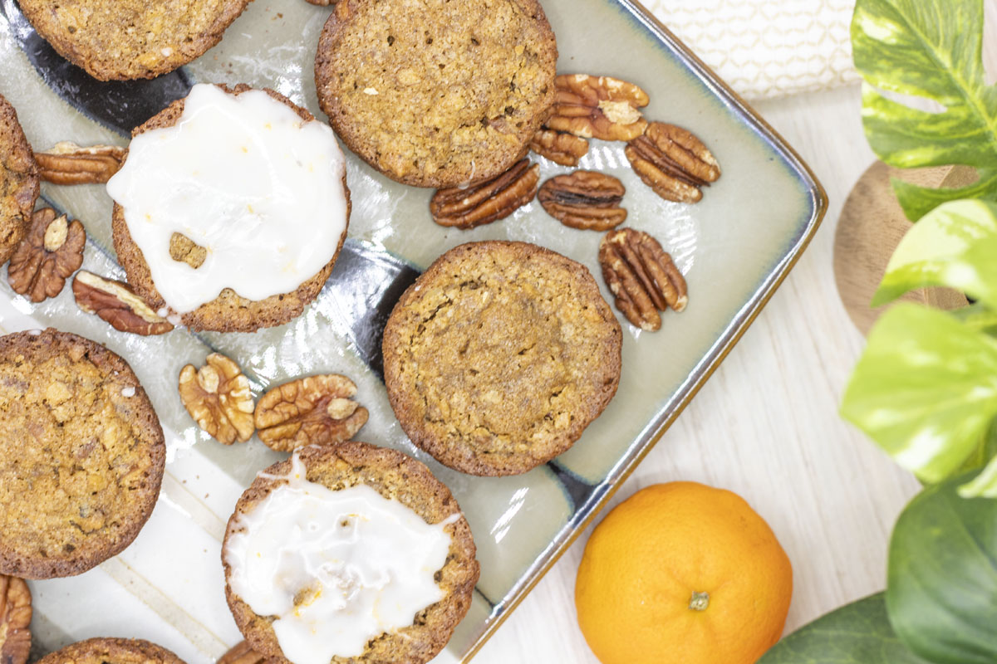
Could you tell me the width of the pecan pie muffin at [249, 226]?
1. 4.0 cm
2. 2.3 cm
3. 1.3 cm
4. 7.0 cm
4.
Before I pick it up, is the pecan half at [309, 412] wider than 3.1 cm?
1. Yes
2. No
2.
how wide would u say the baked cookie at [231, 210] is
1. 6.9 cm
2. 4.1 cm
1.
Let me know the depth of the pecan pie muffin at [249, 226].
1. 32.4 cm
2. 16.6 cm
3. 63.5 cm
1.
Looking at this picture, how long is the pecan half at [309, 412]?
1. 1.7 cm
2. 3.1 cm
2.
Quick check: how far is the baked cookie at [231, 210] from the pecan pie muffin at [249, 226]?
0.7 cm
